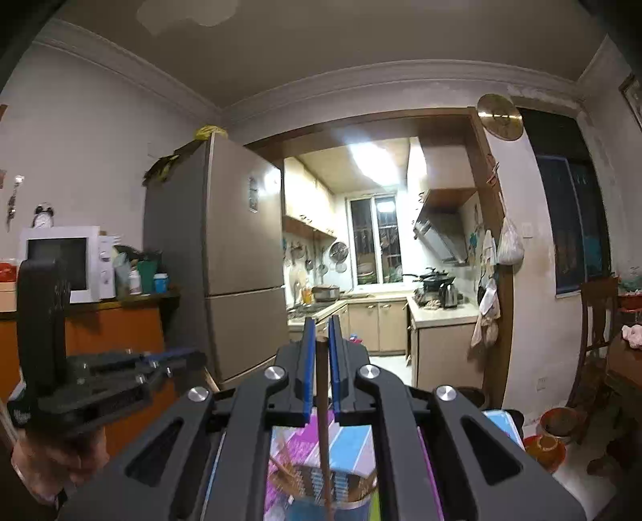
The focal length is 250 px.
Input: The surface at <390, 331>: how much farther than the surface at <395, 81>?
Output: 169 cm.
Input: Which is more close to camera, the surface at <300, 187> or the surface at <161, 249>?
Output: The surface at <161, 249>.
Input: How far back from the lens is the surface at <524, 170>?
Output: 106 cm.
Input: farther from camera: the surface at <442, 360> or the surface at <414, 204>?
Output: The surface at <414, 204>.
